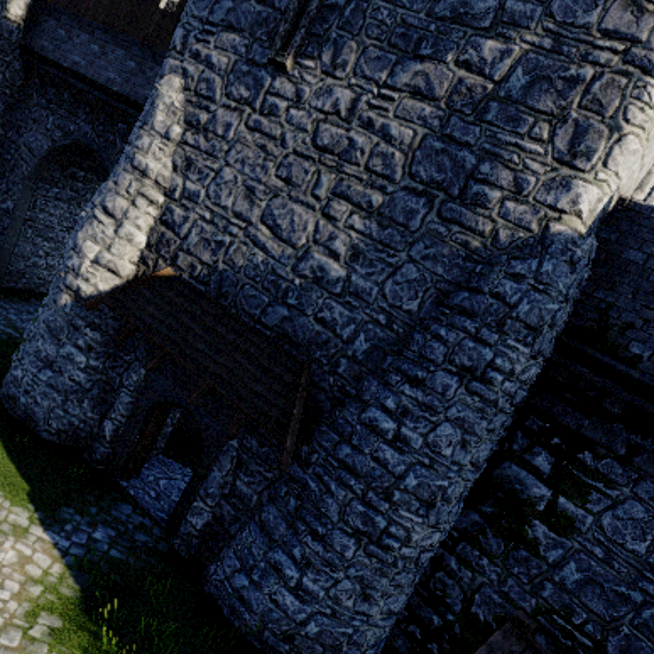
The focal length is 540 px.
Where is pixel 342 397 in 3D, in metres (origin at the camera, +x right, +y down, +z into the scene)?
(0.24, 1.43, 10.56)

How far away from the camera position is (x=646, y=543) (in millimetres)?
9772

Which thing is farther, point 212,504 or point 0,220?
point 0,220

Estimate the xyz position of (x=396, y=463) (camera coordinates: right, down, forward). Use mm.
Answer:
(1134, 2377, 9284)

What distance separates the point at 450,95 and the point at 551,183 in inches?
92.8

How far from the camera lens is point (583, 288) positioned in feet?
34.7

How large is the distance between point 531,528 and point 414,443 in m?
3.34

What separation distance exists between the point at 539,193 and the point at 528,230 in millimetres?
589

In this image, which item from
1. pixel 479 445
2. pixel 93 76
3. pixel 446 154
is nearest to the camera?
pixel 479 445

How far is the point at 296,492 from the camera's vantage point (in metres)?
10.2

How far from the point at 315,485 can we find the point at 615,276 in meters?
6.38

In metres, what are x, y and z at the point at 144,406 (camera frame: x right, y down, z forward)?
(-4.41, 1.93, 12.37)

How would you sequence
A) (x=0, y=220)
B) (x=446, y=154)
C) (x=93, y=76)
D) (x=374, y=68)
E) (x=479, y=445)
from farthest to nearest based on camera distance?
(x=0, y=220), (x=93, y=76), (x=374, y=68), (x=446, y=154), (x=479, y=445)

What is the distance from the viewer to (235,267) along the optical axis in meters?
11.7

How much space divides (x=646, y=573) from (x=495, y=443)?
315 cm

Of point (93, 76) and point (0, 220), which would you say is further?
point (0, 220)

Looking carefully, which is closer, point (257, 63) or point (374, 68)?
point (374, 68)

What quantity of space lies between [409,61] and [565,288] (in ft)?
16.0

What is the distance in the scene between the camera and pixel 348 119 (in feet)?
36.0

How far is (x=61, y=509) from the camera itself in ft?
34.8

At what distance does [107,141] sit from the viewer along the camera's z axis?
18023 millimetres

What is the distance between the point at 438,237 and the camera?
33.2 feet

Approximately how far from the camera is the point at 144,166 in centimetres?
1263
